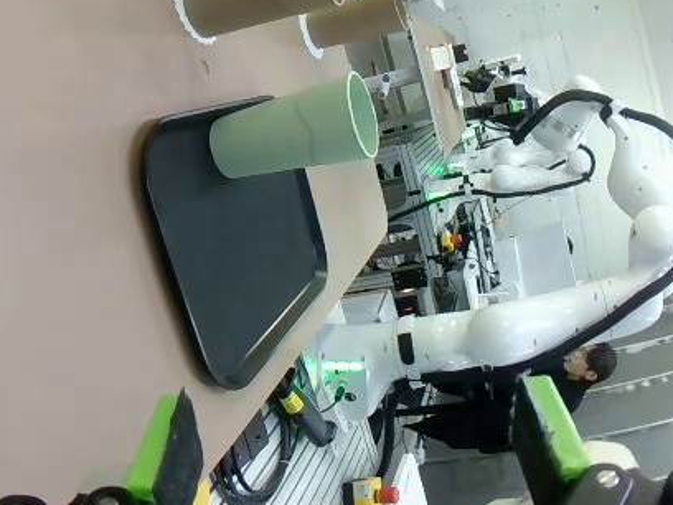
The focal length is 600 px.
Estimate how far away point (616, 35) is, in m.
4.805
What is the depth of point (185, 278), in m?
0.519
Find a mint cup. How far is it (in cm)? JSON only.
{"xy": [325, 124], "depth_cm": 54.8}
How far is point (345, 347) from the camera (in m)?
1.077
